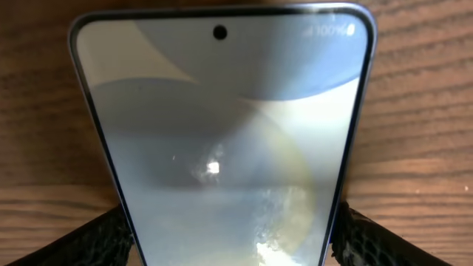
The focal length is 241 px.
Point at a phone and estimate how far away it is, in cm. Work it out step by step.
Position in the image: (222, 133)
Opposite edges: (102, 140), (353, 133)
Apparent size = √((353 - 102)² + (140 - 133)²) = 251 px
Real size ≈ 8.0 cm
Depth = focal length × real size / apparent size = 241 × 8.0 / 251 = 7.7 cm
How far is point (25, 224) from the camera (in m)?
0.099
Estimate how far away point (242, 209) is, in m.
0.087
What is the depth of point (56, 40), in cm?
6.6
